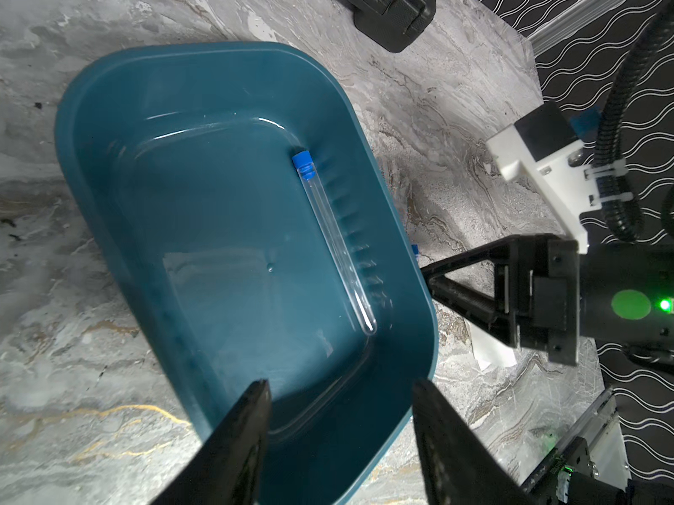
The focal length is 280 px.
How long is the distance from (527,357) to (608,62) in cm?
59.9

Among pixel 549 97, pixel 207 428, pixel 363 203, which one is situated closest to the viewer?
pixel 207 428

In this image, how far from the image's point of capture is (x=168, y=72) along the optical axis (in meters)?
0.151

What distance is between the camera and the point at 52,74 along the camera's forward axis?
0.165m

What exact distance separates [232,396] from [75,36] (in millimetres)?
233

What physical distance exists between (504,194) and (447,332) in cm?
25.2

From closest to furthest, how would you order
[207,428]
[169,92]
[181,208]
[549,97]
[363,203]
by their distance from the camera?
[207,428], [169,92], [181,208], [363,203], [549,97]

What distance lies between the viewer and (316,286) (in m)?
0.238

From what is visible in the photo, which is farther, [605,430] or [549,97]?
[549,97]

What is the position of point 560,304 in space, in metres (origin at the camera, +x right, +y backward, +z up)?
(0.133, -0.166, -0.029)

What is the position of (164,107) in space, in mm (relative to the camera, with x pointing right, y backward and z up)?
(-107, -175, 85)

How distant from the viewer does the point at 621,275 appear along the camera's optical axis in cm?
16.4

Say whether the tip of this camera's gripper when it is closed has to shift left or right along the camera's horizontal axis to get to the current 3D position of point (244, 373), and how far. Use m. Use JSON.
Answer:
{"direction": "left", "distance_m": 0.065}

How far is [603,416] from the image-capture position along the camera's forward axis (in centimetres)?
52.2

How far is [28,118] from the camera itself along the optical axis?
0.517ft

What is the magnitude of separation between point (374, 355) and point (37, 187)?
248mm

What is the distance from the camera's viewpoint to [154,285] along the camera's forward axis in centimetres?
17.6

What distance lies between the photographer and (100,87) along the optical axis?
133 millimetres

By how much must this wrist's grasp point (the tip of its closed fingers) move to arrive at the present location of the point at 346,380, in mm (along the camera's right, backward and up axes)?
(6, -143, -53)

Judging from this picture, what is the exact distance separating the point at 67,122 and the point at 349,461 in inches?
8.71

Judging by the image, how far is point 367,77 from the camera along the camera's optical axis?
0.305 metres

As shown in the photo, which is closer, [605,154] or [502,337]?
[605,154]

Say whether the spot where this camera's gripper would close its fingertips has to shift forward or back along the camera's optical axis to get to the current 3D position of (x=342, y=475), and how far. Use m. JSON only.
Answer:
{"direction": "forward", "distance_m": 0.076}

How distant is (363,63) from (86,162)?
27.3cm

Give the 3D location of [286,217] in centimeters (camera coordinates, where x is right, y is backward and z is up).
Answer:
(-4.0, -22.9, 2.7)

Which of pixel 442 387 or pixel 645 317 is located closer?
pixel 645 317

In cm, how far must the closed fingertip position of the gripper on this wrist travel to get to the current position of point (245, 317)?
12.6
